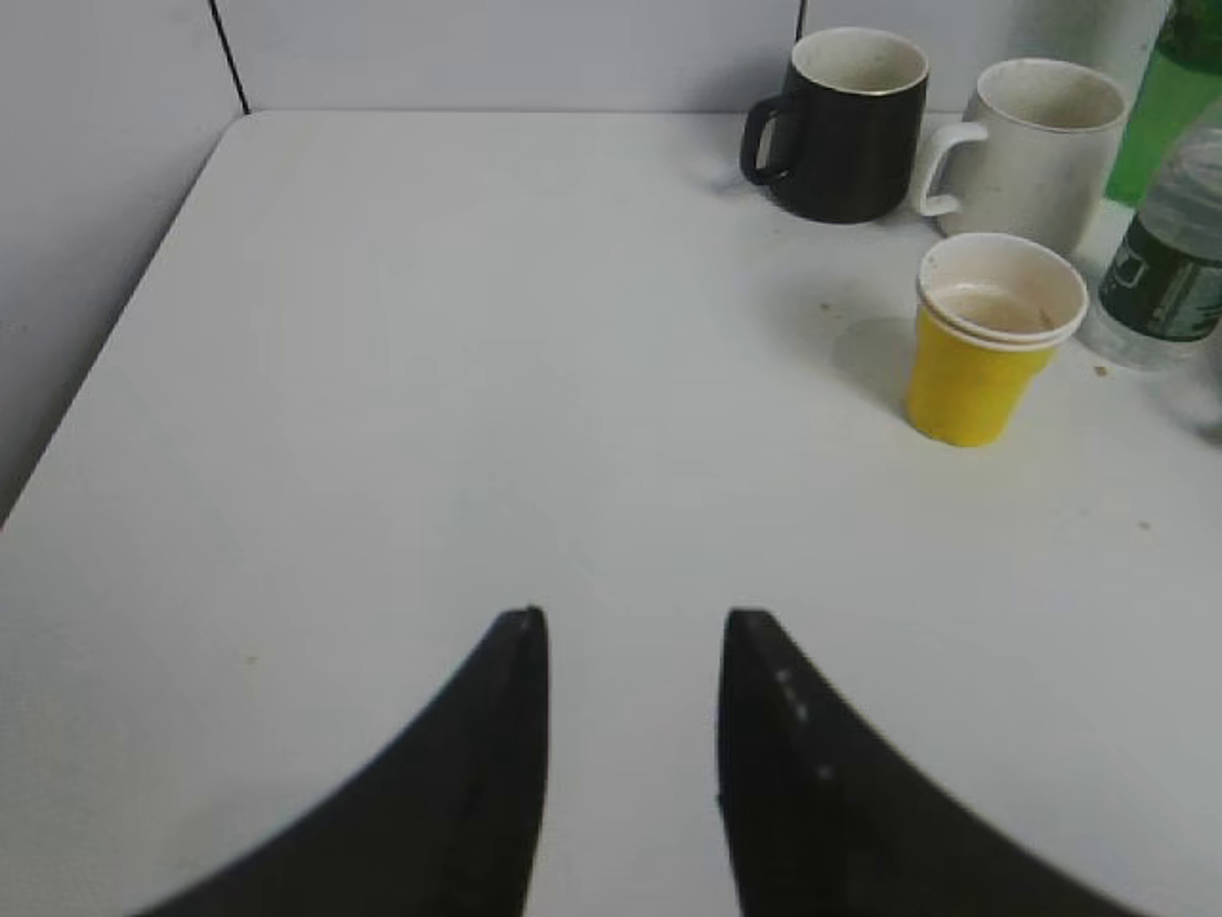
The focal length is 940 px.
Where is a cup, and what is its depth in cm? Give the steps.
Location: (1024, 167)
Opposite edges: (943, 126), (1106, 181)
Size in pixels = √((1106 - 943)² + (181 - 126)²) = 172 px
Actual size ≈ 9.6 cm
Depth = focal length · actual size / size in pixels = 940 · 9.6 / 172 = 52.5 cm
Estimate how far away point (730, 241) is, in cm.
57.3
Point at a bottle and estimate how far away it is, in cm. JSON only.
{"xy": [1156, 314], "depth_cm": 47.3}
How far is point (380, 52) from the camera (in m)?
0.648
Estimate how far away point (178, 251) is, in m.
0.564
